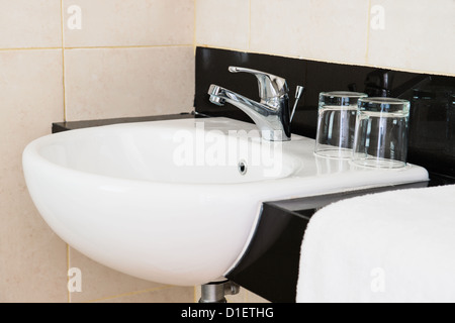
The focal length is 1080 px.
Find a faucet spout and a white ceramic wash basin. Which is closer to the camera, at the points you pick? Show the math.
Faucet spout: pixel (259, 112), depth ≈ 153.2 cm
White ceramic wash basin: pixel (178, 191), depth ≈ 120.7 cm
Comparison: 120.7 < 153.2
Closer: white ceramic wash basin
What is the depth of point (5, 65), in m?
1.62
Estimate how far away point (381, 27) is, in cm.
142.0
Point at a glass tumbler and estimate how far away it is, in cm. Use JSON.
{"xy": [381, 133], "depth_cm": 134.5}
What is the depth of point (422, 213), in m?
1.16
